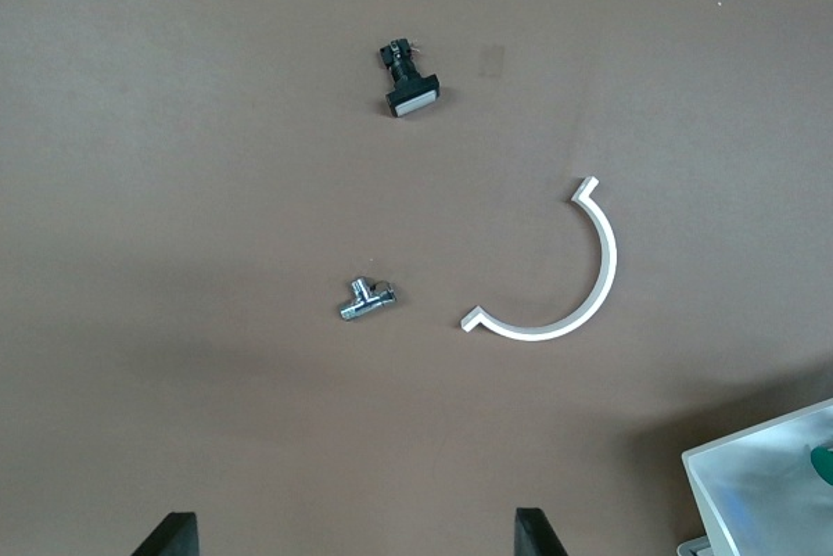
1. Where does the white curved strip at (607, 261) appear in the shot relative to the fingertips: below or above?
Above
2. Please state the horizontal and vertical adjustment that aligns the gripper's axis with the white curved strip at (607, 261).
Right 22.2cm, then up 8.7cm
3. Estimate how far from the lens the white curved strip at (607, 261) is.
53.2cm
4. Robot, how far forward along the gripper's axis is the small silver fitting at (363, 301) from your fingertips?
38.9cm
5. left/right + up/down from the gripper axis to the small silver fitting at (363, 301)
Left 2.1cm, then up 4.6cm
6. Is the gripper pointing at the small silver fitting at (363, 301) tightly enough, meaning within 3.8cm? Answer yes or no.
No
